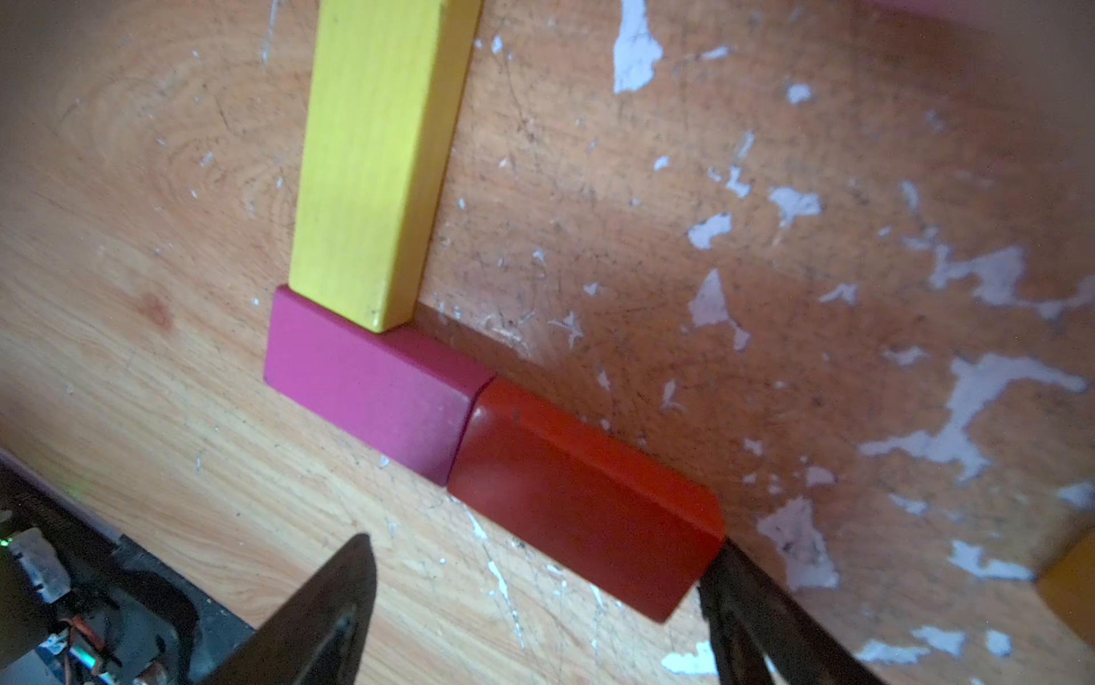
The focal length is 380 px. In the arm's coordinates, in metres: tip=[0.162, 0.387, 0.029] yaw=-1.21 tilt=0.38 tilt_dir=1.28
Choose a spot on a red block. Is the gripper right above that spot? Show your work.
Red block: pixel (585, 504)
Where the gripper would land: (538, 553)
Gap right in the picture ≈ 0.011 m
Gap up in the picture ≈ 0.016 m
Picture right, in the arm's axes = (cos(yaw), sin(yaw)) = (cos(-1.21), sin(-1.21)) = (0.353, -0.936)
Picture up, in the arm's axes = (-sin(yaw), cos(yaw)) = (0.936, 0.353)
Move = gap right * picture right + gap up * picture up = 0.011 * (0.353, -0.936) + 0.016 * (0.936, 0.353) = (0.019, -0.005) m
Target = tip + move = (0.162, 0.387) + (0.019, -0.005) = (0.181, 0.382) m
Length of the move = sqrt(0.019^2 + (-0.005)^2) = 0.01965 m
Lined up (within 0.02 m)? 0.01965 < 0.02, so yes
